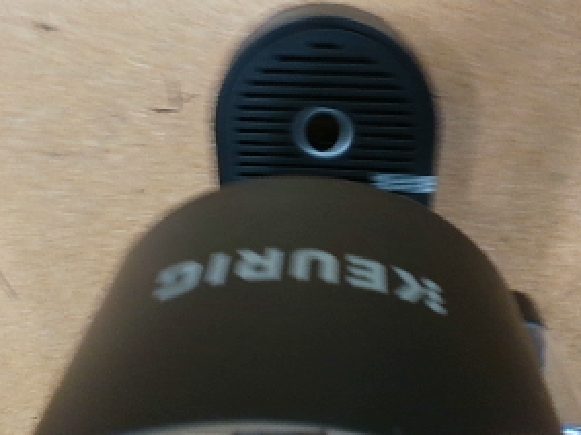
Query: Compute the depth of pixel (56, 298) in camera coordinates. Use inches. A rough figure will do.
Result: Estimated at 17 inches.
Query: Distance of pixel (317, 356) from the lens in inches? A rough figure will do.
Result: 4 inches from the camera.
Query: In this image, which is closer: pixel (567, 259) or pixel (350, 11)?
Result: Pixel (350, 11).
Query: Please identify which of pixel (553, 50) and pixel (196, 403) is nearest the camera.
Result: Pixel (196, 403), by the look of it.
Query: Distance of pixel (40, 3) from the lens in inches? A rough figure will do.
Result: It's roughly 13 inches from the lens.
